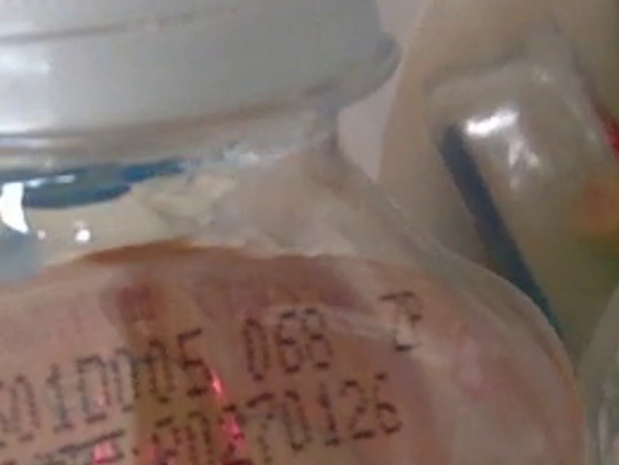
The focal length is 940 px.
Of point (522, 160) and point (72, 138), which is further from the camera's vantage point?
point (522, 160)

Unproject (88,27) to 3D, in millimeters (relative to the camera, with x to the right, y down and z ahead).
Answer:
(-16, -15, 67)

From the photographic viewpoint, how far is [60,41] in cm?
6.8

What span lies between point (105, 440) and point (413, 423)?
0.076 feet

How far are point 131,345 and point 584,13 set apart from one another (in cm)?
30.6

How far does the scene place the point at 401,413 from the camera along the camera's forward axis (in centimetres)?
7.1

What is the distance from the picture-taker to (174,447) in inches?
2.57

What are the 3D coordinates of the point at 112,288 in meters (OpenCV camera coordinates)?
(-0.016, 0.004, 0.073)

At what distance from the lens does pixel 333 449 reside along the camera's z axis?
68mm

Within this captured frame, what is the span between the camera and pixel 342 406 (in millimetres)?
70

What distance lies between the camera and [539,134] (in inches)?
11.60

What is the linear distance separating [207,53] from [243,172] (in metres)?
0.01

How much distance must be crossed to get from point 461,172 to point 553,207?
0.03 meters

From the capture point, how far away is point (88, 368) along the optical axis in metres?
0.07

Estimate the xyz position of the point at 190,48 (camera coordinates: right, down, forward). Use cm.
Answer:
(-0.9, -1.4, 7.0)

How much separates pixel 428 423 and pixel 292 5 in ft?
0.11

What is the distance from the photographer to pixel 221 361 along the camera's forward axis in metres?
0.07

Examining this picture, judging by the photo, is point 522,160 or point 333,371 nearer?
point 333,371

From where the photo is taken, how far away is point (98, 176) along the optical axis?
7.2 cm

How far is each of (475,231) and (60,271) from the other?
0.856 ft
